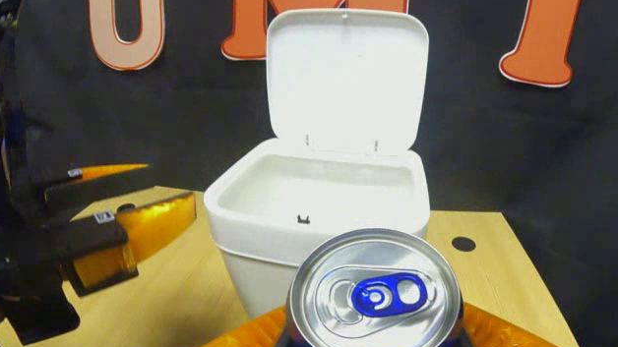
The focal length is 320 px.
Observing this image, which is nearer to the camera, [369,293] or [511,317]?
[369,293]

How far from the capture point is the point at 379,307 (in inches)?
3.75

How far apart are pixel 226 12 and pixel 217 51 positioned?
85 mm

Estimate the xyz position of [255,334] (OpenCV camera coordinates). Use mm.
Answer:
(-24, 71, 109)

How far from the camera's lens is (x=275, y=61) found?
33.9 cm

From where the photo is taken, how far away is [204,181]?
748 mm

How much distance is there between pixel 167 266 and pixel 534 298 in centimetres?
64.3

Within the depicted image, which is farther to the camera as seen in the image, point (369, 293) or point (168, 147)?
point (168, 147)

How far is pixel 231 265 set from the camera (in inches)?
10.11

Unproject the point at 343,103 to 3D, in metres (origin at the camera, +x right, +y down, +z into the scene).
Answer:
(0.038, -0.090, 0.347)

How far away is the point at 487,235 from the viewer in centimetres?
56.5

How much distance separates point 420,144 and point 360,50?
1.018 feet

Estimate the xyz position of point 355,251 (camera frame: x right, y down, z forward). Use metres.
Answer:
(0.016, 0.032, 0.112)

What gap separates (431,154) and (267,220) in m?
0.442

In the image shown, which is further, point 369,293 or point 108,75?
point 108,75

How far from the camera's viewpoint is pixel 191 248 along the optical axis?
1.863ft

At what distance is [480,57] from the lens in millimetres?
427

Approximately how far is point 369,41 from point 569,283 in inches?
29.04

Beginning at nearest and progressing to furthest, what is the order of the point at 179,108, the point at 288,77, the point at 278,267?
1. the point at 278,267
2. the point at 288,77
3. the point at 179,108

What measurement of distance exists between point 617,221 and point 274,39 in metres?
0.754

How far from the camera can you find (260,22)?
46.6 cm

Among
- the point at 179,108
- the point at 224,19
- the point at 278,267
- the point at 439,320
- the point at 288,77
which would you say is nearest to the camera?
the point at 439,320

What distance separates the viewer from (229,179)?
0.994ft
